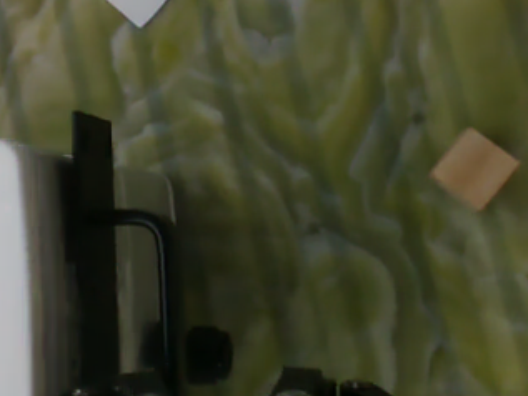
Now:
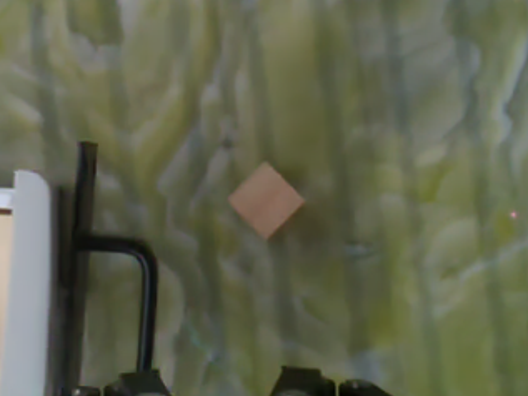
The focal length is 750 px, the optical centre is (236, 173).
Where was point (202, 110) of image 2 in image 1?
[386, 86]
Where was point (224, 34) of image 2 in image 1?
[399, 4]
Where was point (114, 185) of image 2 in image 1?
[304, 176]
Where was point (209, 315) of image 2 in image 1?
[423, 301]
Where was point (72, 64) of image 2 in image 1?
[247, 59]
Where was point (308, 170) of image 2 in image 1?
[512, 133]
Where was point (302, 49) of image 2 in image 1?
[486, 6]
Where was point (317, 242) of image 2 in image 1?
out of view
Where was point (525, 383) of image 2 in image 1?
out of view
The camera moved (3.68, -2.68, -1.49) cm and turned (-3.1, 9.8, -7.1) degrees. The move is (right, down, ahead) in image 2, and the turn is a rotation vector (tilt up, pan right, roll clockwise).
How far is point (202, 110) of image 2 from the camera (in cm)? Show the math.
In image 1: (386, 86)
Lens distortion: small
Without the rotation = (386, 86) rotated by (3.1, -9.8, 7.1) degrees = (269, 58)
Disparity in x = 269 - 202 = 67 px
Pixels from centre = 269 - 236 = 33 px
Depth = (focal length * move right - pixels from centre * move ahead) / disparity = (750 * 3.68 - 33 * (-1.49)) / 67 = (2760 - (-49.17)) / 67 = 2809.17 / 67 = 41.9 cm
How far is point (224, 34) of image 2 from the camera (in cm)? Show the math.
In image 1: (399, 4)
Lens distortion: small
Without the rotation = (399, 4) rotated by (3.1, -9.8, 7.1) degrees = (292, -21)
Disparity in x = 292 - 224 = 68 px
Pixels from centre = 292 - 236 = 56 px
Depth = (focal length * move right - pixels from centre * move ahead) / disparity = (750 * 3.68 - 56 * (-1.49)) / 68 = (2760 - (-83.44)) / 68 = 2843.44 / 68 = 41.8 cm
